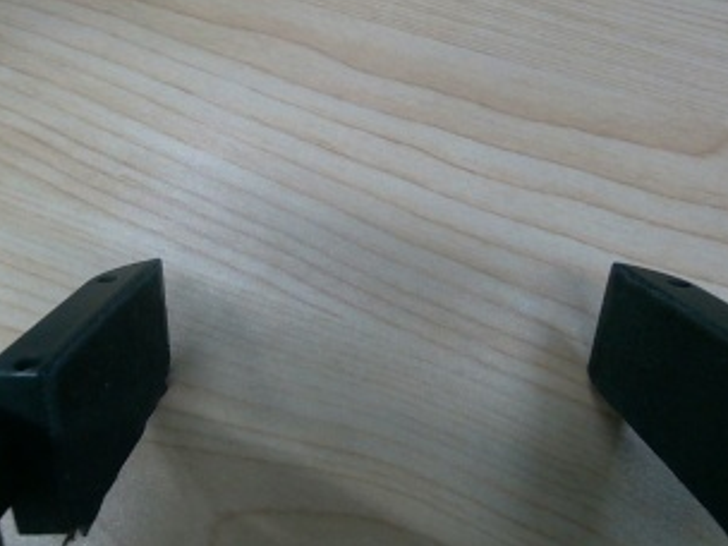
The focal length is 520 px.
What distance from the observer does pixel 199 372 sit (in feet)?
0.33

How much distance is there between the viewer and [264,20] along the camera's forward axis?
14.6 cm

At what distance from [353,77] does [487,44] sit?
1.56 inches

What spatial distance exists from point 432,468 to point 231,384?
0.04 metres

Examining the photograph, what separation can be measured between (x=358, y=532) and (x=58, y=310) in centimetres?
6.3

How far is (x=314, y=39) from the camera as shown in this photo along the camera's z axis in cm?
14.3

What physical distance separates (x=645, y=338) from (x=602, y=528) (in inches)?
1.53

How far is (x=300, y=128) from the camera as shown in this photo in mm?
128

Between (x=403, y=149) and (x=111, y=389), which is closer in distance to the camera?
(x=111, y=389)

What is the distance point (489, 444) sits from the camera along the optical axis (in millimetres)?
100

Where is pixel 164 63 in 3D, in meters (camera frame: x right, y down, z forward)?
(-0.054, -0.057, 0.136)

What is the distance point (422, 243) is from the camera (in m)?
0.12

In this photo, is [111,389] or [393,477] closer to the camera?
[111,389]

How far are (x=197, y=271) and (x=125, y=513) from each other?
4.8cm

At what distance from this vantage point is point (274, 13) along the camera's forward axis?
14.7 cm

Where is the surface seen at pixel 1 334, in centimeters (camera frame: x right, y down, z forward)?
(-7.6, 1.3, 10.3)

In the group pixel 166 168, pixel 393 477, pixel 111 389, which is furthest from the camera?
pixel 166 168

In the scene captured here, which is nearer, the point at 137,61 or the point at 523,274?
the point at 523,274

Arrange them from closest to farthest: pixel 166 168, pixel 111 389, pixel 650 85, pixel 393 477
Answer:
pixel 111 389
pixel 393 477
pixel 166 168
pixel 650 85

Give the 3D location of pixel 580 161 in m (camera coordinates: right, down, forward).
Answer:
(0.052, -0.027, 0.129)

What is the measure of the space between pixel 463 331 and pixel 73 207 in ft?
0.30

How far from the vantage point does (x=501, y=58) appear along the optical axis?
0.14 meters

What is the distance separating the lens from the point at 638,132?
0.13 meters
